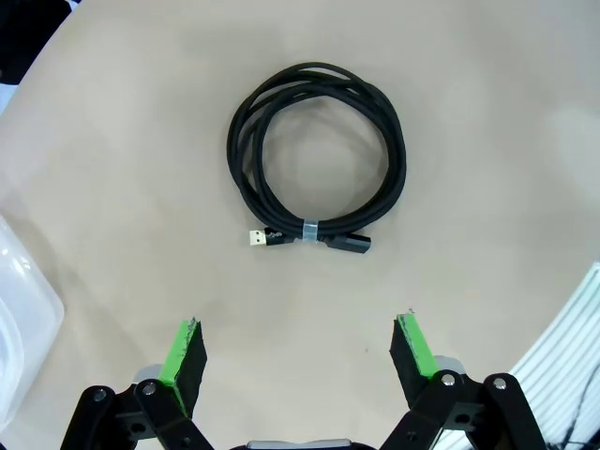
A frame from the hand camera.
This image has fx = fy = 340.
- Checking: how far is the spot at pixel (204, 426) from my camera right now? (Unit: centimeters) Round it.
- 29 centimeters from the camera.
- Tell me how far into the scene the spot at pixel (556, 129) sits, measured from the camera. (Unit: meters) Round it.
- I'd say 0.26 meters.
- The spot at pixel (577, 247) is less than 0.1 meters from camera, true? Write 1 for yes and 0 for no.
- 0
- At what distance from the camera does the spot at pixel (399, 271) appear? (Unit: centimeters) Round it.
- The camera is 27 centimeters from the spot at pixel (399, 271).
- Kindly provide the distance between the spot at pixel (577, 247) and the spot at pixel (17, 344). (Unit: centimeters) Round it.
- Around 52 centimeters.
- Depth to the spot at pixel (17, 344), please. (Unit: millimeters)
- Approximately 188 millimeters.
